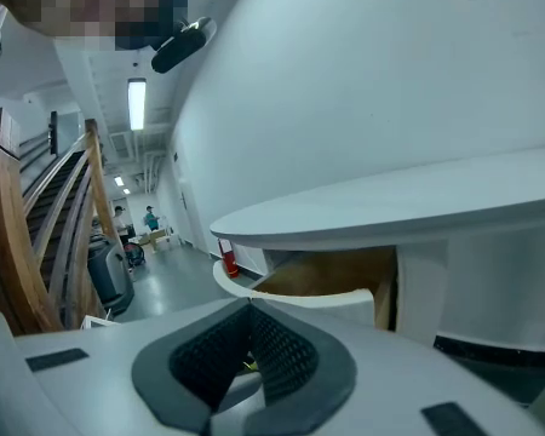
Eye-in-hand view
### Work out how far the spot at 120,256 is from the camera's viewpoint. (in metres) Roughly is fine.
Roughly 1.57 metres from the viewpoint.

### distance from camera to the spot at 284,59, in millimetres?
That's 735 millimetres.

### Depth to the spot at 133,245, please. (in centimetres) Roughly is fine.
It's roughly 291 centimetres from the lens.

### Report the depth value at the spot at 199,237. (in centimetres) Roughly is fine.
Estimated at 293 centimetres.

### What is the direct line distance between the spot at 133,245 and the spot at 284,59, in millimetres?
Roughly 3698 millimetres in a straight line.

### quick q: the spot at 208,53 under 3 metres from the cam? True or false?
true

